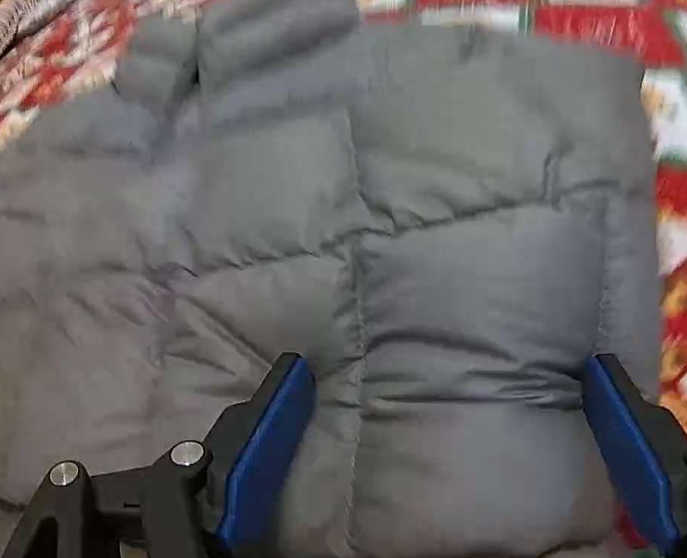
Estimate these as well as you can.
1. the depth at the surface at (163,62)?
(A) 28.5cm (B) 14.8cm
(A) 28.5cm
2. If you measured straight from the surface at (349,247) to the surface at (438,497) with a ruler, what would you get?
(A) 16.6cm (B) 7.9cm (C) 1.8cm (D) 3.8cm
(B) 7.9cm
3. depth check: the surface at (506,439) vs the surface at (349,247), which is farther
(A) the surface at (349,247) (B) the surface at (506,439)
(A) the surface at (349,247)
